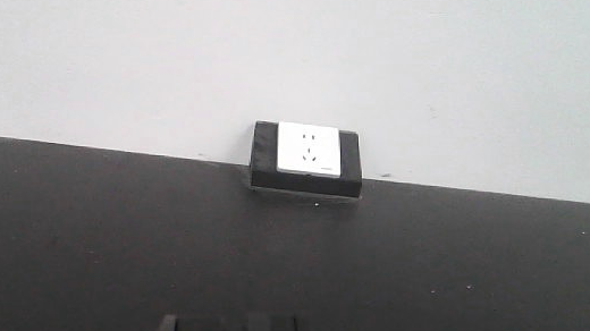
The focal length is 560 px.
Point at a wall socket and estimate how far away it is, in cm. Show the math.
Position in the image: (308, 149)
Opposite edges: (277, 146), (340, 153)
Span in pixels = √((340 − 277)² + (153 − 146)²) = 63 px
Physical span ≈ 8.6 cm
Depth = focal length × physical span ÷ span in pixels = 560 × 8.6 ÷ 63 = 76.4 cm
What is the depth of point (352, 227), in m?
0.648
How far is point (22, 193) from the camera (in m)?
0.618
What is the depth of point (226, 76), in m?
0.768
